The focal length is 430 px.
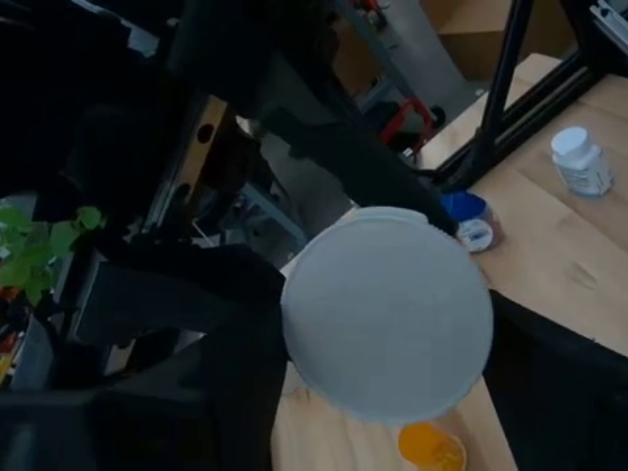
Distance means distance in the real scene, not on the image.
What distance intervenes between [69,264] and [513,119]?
686 millimetres

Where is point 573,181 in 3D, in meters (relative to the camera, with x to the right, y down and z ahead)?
(0.316, -0.066, 0.489)

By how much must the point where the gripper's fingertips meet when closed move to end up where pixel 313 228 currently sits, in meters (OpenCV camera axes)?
(-0.018, -0.066, 2.614)

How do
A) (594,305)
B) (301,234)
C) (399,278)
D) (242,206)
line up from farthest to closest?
(242,206), (301,234), (594,305), (399,278)

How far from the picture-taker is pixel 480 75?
2293mm

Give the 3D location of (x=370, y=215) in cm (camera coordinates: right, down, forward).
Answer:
(1.2, -0.4, 8.9)

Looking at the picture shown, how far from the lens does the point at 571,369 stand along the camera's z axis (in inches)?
2.55

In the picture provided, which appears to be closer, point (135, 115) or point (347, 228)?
point (347, 228)

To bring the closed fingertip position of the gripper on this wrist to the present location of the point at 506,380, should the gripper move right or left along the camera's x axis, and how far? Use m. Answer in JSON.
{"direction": "right", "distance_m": 0.021}

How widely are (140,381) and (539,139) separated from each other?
683 millimetres

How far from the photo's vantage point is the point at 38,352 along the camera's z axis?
0.133 m

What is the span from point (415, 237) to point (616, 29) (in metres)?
0.647

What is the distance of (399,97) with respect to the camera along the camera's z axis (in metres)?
2.458

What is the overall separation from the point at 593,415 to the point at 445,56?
3113 mm

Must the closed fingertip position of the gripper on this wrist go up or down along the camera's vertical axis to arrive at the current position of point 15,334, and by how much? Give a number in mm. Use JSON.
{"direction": "down", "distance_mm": 533}

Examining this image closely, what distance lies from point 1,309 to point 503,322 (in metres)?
3.075

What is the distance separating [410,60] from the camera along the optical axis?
3.117 metres

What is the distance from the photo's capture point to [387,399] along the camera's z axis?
0.088 m

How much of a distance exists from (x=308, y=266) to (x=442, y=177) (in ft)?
2.123

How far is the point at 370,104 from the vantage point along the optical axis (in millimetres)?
2500

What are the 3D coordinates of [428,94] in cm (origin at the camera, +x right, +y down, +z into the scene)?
(72.8, -89.2, 263.8)

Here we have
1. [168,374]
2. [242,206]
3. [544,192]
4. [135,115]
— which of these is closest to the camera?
[168,374]

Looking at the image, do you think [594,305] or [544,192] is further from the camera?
[544,192]

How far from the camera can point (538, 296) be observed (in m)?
0.468

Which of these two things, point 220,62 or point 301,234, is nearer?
point 220,62

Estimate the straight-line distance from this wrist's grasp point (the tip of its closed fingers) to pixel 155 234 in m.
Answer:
0.075

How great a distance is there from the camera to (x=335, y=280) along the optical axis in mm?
89
